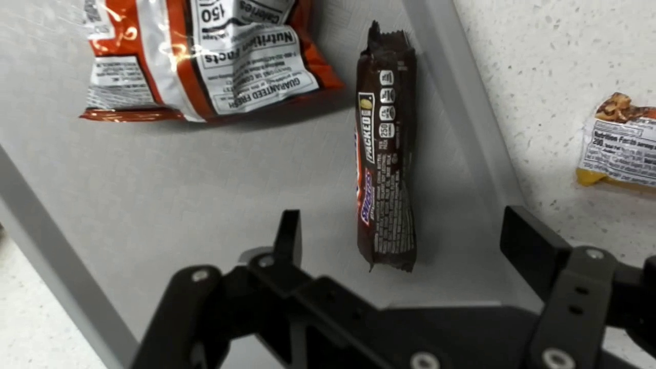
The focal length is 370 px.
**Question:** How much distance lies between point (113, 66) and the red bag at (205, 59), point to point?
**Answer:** 41 mm.

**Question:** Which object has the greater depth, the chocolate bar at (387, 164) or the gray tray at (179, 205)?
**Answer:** The gray tray.

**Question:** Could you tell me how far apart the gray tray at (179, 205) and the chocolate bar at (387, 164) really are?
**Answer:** 141 mm.

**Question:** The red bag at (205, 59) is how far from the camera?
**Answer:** 162 mm.

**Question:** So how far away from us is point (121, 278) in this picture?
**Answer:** 266 mm.

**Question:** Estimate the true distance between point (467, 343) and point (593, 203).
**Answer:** 190 mm.

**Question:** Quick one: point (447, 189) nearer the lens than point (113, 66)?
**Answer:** No.

